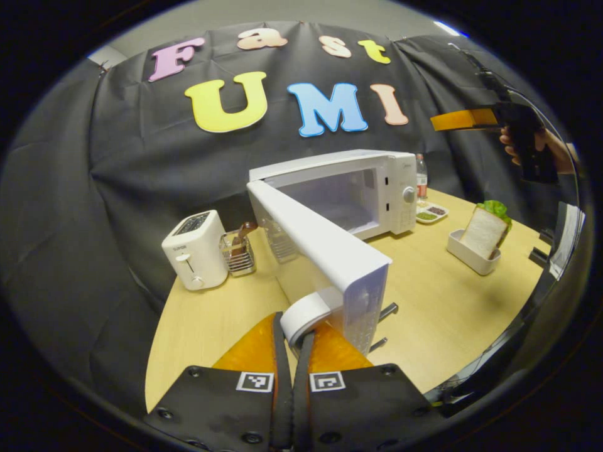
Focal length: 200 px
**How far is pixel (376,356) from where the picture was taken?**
25 centimeters

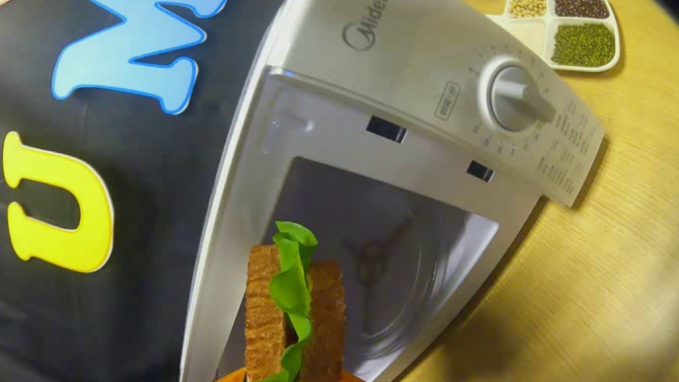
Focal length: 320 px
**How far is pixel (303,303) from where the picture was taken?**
11 centimeters

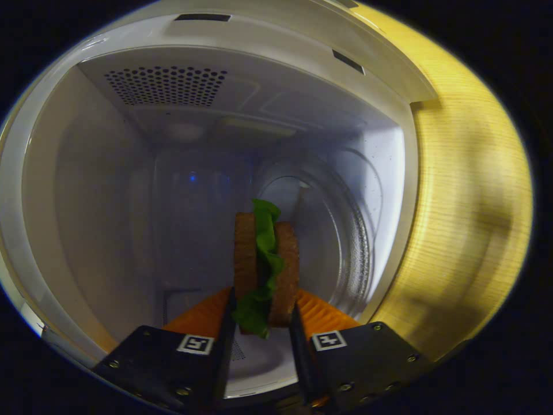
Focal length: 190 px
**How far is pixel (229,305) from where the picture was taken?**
9 centimeters

